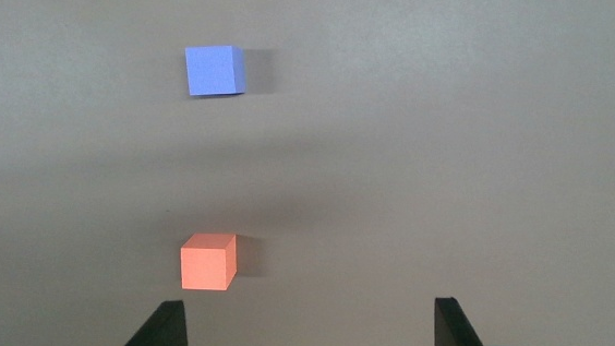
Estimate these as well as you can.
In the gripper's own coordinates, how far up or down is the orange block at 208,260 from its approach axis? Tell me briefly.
Shift 133 millimetres down.
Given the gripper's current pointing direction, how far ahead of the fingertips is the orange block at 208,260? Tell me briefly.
Something like 397 millimetres.
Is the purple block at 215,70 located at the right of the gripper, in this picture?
Nope.
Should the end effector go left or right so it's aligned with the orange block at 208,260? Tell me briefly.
I'm going with left.
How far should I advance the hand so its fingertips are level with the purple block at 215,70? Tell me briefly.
383 millimetres more.
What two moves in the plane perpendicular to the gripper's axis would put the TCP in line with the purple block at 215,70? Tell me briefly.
Move 140 millimetres left and 119 millimetres up.
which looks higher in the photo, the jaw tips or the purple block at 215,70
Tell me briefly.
The purple block at 215,70 is higher in the photo.
